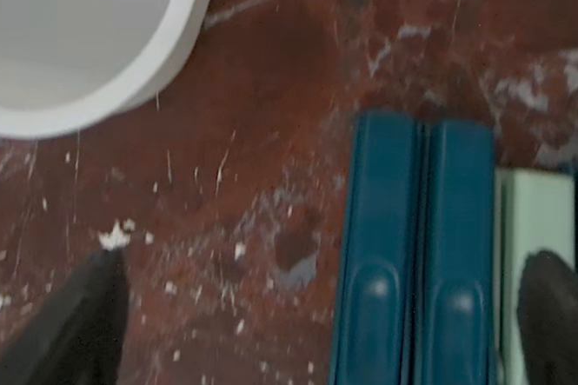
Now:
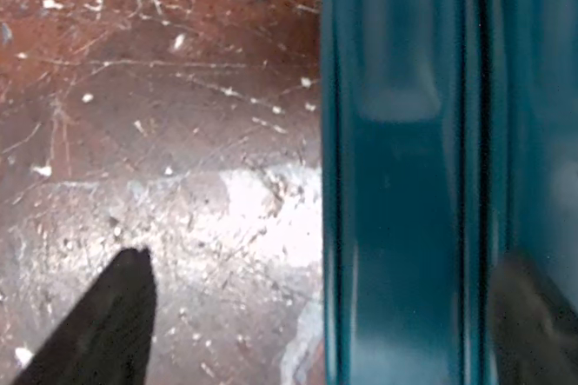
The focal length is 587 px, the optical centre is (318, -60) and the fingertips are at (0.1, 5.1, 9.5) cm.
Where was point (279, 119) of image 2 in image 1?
out of view
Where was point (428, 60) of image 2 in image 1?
[384, 357]
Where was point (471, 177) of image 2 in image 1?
out of view
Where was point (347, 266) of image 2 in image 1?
out of view
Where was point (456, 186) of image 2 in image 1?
out of view
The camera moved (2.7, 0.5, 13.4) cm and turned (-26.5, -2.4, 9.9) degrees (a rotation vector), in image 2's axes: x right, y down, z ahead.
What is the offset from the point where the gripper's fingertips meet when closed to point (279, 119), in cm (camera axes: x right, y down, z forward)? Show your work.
Same point in image 1: out of view, so can't triangulate
Depth by eye ≈ 13.3 cm
Right of the camera ≈ -0.9 cm
Down from the camera ≈ 3.8 cm
Offset = (right, down, depth) - fingertips = (-0.9, 3.8, 13.3) - (0.1, 5.1, 9.5) = (-1.0, -1.3, 3.8) cm
Between the fingers? no
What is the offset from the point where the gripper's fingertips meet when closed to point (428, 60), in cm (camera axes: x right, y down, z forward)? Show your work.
Same point in image 1: (384, 357)
Lens distortion: small, but non-square pixels can throw off triangulation
Depth by eye ≈ 9.3 cm
Right of the camera = (x - centre x) · depth / focal length = (428 - 318) · 9.3 / 587 = 1.7 cm
Down from the camera = (y - centre y) · depth / focal length = (60 - (-60)) · 9.3 / 587 = 1.9 cm
Offset = (right, down, depth) - fingertips = (1.7, 1.9, 9.3) - (0.1, 5.1, 9.5) = (1.6, -3.2, -0.2) cm
Between the fingers? no
